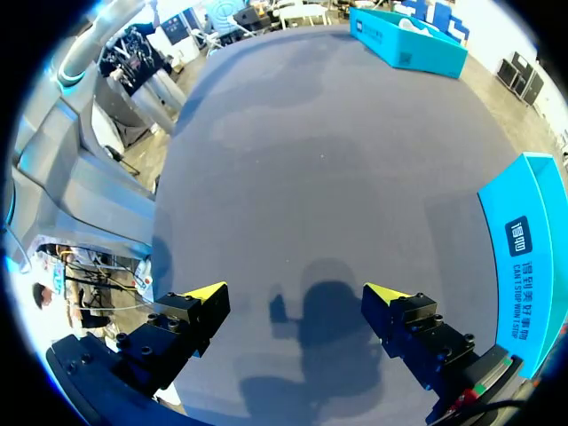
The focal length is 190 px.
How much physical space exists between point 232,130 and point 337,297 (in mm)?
363

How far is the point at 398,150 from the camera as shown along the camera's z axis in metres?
0.270

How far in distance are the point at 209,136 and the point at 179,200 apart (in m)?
0.156

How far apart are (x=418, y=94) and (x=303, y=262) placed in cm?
46.4

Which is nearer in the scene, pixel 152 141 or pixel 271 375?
pixel 271 375

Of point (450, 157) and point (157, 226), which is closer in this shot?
point (450, 157)

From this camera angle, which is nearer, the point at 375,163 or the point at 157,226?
the point at 375,163

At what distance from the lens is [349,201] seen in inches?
10.20

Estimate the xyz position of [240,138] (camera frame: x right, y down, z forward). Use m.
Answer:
(-0.108, -0.156, 0.331)

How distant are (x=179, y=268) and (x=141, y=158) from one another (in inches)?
92.95

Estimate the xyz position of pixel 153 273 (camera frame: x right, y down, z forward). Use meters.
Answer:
(-0.285, 0.110, 0.279)

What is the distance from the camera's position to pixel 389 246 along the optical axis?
0.231m

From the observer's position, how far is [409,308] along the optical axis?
68 mm

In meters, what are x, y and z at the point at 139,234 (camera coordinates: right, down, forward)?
(-0.613, 0.064, 0.539)

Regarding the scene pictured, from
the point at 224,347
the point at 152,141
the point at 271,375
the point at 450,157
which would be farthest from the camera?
the point at 152,141

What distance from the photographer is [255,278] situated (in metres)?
0.249

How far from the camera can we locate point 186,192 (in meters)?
0.317

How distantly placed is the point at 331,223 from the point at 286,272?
9.1cm

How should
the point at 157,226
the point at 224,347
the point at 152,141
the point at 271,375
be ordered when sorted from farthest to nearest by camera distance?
the point at 152,141 > the point at 157,226 > the point at 224,347 > the point at 271,375

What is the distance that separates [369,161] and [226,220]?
246 mm

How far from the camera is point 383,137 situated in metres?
0.282

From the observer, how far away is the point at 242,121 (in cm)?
34.8

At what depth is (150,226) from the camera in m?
0.576
